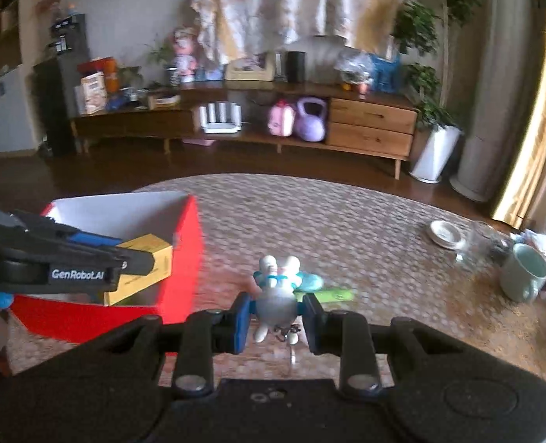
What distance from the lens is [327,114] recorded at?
1600mm

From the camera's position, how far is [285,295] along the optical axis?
13.5 centimetres

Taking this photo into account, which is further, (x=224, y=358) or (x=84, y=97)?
(x=84, y=97)

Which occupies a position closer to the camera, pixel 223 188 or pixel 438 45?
pixel 223 188

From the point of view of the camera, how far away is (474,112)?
136.4 centimetres

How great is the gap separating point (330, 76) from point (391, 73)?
0.411 meters

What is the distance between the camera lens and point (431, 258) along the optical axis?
1.522ft

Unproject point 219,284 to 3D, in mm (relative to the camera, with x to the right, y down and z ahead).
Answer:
(-79, 93, 422)

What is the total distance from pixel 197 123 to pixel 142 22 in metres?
1.024

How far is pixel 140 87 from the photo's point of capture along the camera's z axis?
198.2 centimetres

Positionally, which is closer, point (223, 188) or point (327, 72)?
point (223, 188)

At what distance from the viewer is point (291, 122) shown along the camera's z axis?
1.696 m

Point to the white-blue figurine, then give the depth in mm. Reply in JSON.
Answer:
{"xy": [278, 296], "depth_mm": 133}

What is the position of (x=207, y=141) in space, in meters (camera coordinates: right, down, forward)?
(-0.481, -0.588, 2.047)

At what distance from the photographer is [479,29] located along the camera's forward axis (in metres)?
1.130

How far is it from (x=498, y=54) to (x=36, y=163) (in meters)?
3.674

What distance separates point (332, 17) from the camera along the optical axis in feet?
4.555

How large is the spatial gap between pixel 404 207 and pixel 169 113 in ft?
5.455
